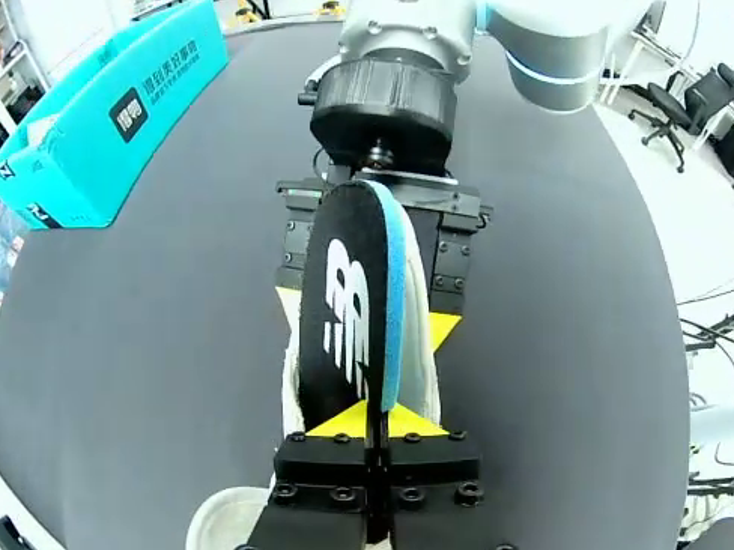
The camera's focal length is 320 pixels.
(1) How far does the camera sit from the spot at pixel (531, 407) in inches? Roughly is fine.
Solution: 8 inches or so.
(2) How far does the camera sit from the spot at pixel (134, 377) in inches? Roughly is fine.
Solution: 9 inches or so.
(3) How far does the camera sit from the spot at pixel (426, 196) in inches? Roughly is fine.
Solution: 7 inches or so.
(4) How far does the camera sit from the spot at pixel (202, 287) in inches? Roughly is fine.
Solution: 10 inches or so.
(5) How far does the camera sit from the spot at pixel (203, 188) in inches? Roughly is fine.
Solution: 12 inches or so.
(6) How far does the camera sit from the spot at pixel (462, 24) in inches? Roughly is fine.
Solution: 6 inches or so.
